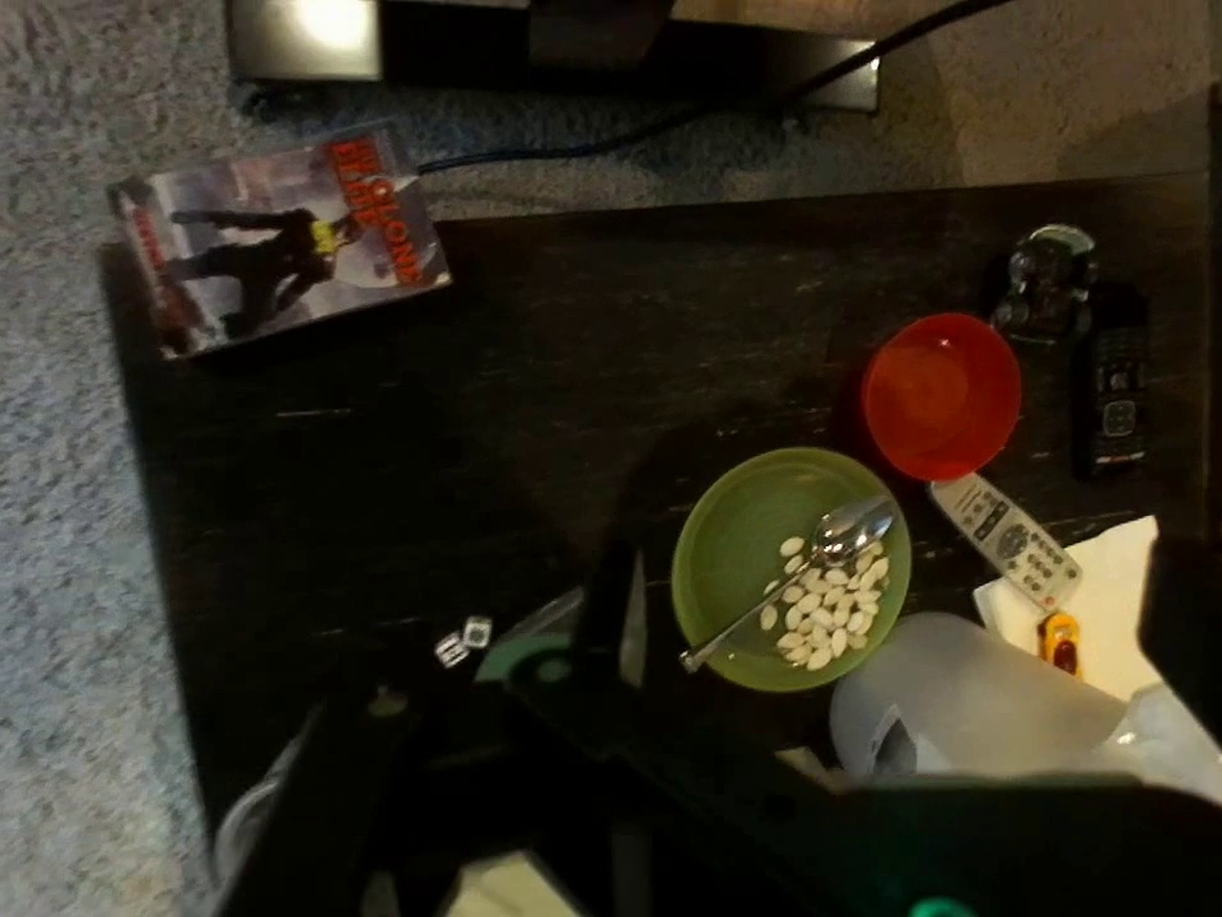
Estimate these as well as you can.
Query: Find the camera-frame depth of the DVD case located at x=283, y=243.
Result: 60.0 cm, roughly.
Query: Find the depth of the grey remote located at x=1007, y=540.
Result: 71.7 cm, roughly.
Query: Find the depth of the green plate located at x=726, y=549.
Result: 68.1 cm, roughly.
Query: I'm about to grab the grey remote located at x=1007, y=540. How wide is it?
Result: It measures about 4.7 cm.
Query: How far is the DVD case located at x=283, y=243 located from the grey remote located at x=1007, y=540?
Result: They're about 55.2 cm apart.
